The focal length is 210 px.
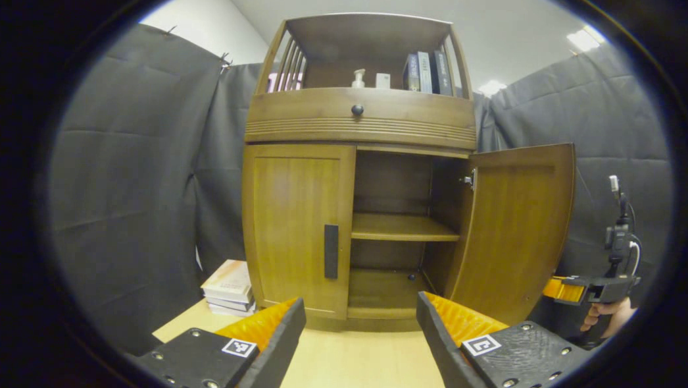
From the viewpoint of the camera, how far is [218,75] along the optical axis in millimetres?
951

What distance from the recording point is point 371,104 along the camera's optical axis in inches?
17.57

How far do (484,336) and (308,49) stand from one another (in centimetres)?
98.2

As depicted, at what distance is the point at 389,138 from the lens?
445 millimetres

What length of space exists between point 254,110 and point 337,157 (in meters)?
0.28

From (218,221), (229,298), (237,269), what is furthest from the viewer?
(218,221)

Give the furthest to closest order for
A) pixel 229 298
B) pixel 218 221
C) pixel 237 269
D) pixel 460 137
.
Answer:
pixel 218 221
pixel 237 269
pixel 229 298
pixel 460 137

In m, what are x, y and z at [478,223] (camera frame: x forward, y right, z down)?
(0.378, 0.285, 0.071)

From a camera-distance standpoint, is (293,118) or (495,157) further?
(293,118)

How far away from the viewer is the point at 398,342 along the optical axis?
0.45 metres

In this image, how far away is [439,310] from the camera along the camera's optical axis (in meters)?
0.11

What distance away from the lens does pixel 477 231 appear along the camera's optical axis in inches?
15.00

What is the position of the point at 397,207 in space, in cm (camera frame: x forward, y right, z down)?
(80.8, 21.1, 6.2)

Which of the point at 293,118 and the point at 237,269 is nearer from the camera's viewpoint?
the point at 293,118

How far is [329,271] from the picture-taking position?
1.518 ft

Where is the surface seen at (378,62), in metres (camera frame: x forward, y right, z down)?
(0.722, 0.135, -0.636)

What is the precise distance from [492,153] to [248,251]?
0.63 m

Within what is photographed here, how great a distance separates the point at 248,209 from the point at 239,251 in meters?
0.67

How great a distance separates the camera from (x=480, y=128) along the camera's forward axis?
3.382 feet

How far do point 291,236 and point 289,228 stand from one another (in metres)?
0.02

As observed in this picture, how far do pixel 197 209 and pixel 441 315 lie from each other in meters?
1.18

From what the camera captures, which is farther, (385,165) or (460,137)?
(385,165)

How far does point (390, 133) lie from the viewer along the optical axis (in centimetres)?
44.4
